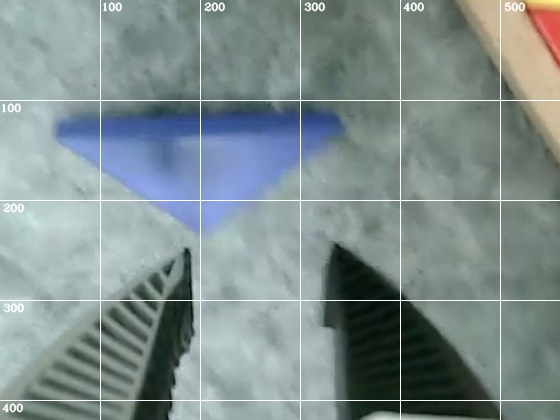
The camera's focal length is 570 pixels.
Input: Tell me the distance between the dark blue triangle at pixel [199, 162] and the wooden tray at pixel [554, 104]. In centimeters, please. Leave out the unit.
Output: 9.1
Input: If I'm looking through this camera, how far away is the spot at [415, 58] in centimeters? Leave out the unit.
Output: 15.0
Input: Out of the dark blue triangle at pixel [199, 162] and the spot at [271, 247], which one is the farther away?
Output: spot at [271, 247]
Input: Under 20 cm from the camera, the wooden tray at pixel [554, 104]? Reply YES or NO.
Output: YES
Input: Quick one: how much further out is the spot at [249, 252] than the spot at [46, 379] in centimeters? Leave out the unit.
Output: 8.1
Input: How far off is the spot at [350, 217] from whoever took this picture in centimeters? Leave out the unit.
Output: 16.6
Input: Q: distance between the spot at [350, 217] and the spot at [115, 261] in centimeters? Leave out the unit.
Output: 7.1
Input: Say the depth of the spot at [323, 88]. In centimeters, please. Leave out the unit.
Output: 15.2
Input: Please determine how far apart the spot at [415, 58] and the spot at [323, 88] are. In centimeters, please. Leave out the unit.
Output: 2.5
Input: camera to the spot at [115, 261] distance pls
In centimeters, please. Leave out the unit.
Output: 17.2
